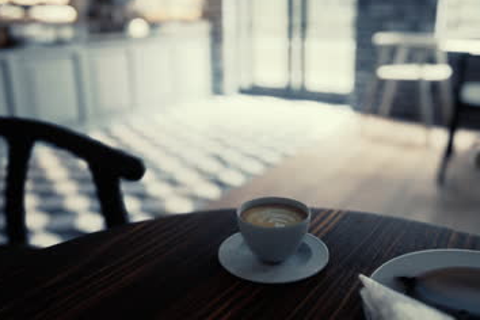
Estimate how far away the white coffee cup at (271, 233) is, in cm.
57.0
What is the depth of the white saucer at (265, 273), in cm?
58.6
